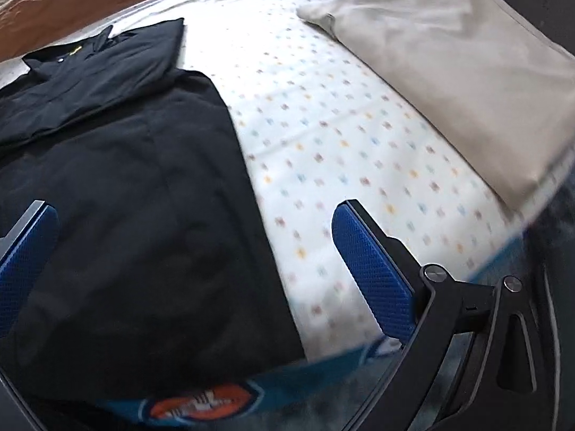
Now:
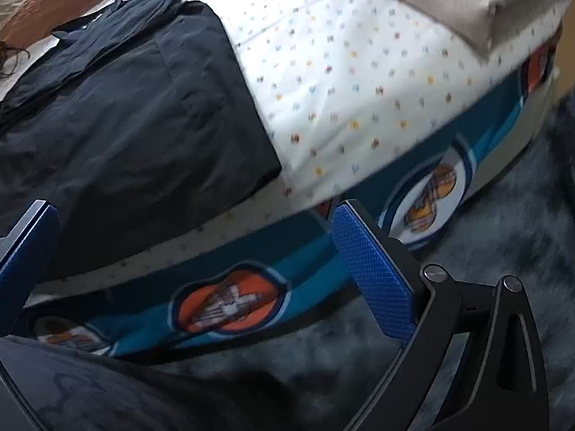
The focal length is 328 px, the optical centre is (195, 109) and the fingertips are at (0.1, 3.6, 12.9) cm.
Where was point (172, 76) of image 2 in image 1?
[169, 186]
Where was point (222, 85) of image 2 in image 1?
[237, 227]
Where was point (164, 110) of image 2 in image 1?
[160, 238]
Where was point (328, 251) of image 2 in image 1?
[308, 375]
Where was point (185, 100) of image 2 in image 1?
[188, 233]
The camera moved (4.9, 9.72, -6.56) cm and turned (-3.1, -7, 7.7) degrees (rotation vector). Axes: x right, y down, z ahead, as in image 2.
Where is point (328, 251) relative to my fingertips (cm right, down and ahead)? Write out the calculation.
Same point in image 1: (308, 375)
Lens distortion: too large to triangulate
Estimated depth ≈ 31.2 cm
Right of the camera ≈ 14.5 cm
Down from the camera ≈ 15.4 cm
Offset = (right, down, depth) - fingertips = (14.5, 15.4, 31.2) - (0.1, 3.6, 12.9) = (14.4, 11.8, 18.3) cm
Would the fingertips close on that exact spot? no
